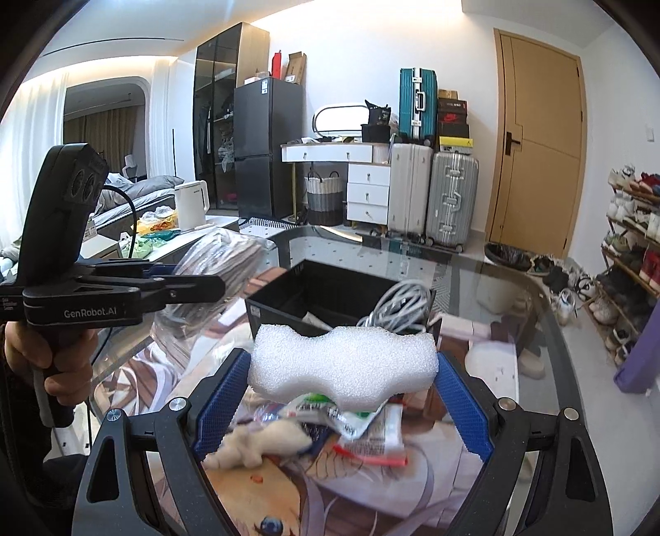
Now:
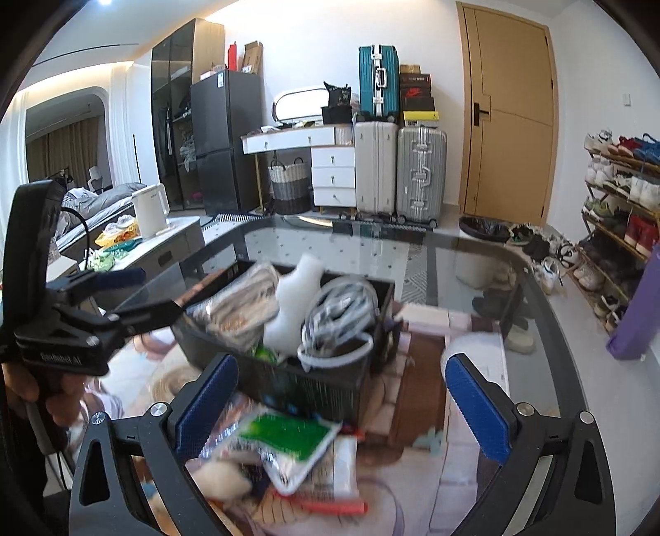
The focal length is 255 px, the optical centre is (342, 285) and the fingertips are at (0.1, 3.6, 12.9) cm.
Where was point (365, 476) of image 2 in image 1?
[405, 439]
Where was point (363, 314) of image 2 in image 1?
[416, 310]
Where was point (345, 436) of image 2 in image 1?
[393, 404]
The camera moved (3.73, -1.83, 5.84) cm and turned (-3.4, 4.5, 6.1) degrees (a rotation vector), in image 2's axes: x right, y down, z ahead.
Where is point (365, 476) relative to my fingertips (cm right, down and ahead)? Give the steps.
Same point in image 1: (405, 439)
Lens distortion: too large to triangulate
Estimated depth ≈ 14.7 cm
Right of the camera ≈ 1.6 cm
Down from the camera ≈ 14.0 cm
Offset = (right, down, depth) − fingertips = (1.6, 14.0, 14.7) − (0.1, 3.6, 12.9) = (1.5, 10.4, 1.8) cm
Between the fingers? no
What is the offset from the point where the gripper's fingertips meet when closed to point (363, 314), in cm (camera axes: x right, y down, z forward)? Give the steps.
Same point in image 1: (416, 310)
Lens distortion: too large to triangulate
Estimated depth ≈ 15.3 cm
Right of the camera = (x − centre x) × depth ÷ focal length = (363 − 342) × 15.3 ÷ 255 = 1.3 cm
Down from the camera = (y − centre y) × depth ÷ focal length = (314 − 285) × 15.3 ÷ 255 = 1.7 cm
Offset = (right, down, depth) − fingertips = (1.3, 1.7, 15.3) − (0.1, 3.6, 12.9) = (1.2, -1.9, 2.4) cm
Between the fingers? no
